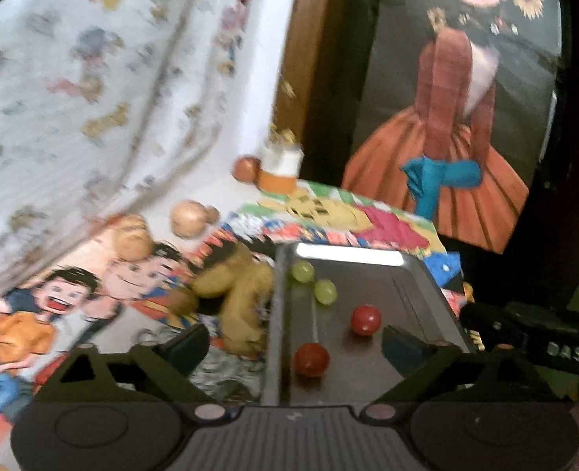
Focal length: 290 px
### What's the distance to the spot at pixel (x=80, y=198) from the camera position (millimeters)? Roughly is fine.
261

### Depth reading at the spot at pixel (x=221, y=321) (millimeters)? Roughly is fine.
226

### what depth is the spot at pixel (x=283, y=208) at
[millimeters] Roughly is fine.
531

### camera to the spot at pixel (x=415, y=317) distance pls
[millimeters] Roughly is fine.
293

